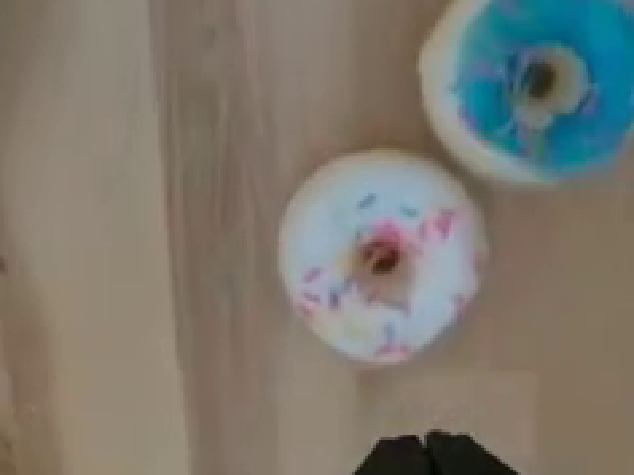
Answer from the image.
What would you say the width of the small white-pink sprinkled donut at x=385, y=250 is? Around 5 cm across.
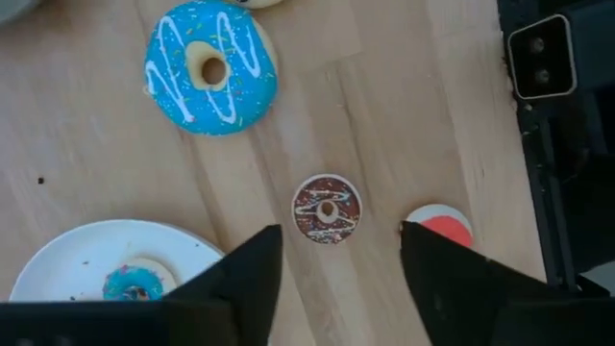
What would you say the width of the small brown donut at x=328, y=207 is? Around 5 cm across.
